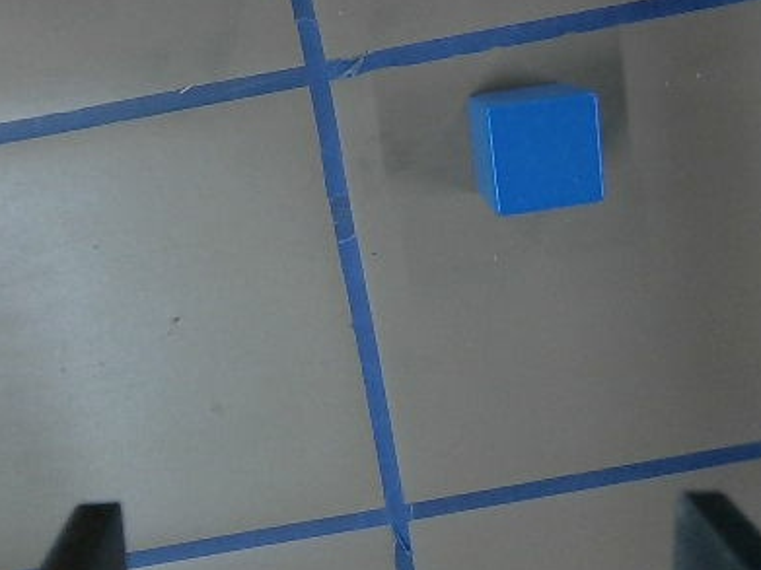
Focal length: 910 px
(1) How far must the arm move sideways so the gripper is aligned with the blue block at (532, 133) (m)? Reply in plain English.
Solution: Estimate: 0.075 m right.
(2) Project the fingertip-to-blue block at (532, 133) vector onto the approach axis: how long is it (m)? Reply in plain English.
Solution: 0.235 m or so.
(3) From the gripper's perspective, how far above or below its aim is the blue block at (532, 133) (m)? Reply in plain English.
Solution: Roughly 0.057 m up.
